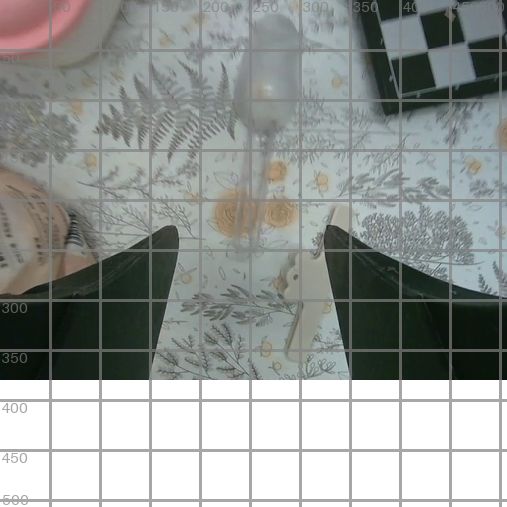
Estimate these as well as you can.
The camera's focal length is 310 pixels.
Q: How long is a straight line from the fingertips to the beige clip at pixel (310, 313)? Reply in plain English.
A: Close to 0.168 metres.
